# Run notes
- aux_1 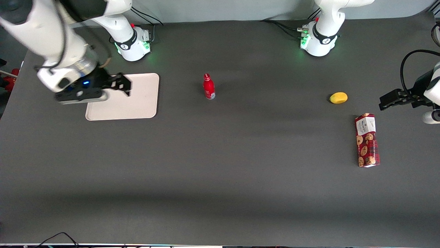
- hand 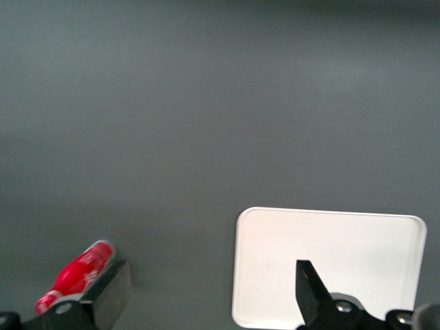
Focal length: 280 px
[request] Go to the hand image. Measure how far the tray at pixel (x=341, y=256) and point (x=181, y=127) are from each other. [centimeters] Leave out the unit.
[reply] 42.0
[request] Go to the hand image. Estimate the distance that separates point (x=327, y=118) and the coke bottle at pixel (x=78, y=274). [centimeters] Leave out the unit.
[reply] 52.9
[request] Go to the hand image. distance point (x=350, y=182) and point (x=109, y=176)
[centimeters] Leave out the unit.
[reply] 48.2
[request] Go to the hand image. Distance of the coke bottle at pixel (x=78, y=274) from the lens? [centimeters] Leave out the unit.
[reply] 47.2
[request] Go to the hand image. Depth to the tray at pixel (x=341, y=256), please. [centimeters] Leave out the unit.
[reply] 57.4
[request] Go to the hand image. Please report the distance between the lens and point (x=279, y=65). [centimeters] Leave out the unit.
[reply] 53.3
